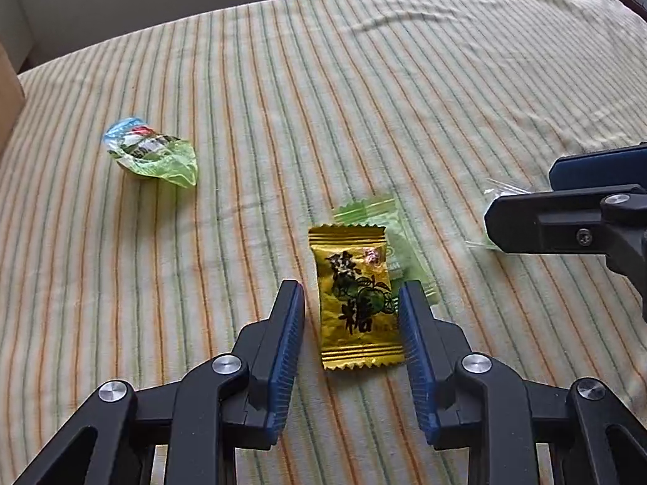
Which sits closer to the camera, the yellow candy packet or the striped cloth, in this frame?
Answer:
the yellow candy packet
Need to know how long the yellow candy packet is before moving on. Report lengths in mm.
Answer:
47 millimetres
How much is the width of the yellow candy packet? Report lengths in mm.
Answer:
23 millimetres
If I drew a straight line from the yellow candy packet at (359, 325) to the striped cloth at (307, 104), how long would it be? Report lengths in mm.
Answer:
120 millimetres
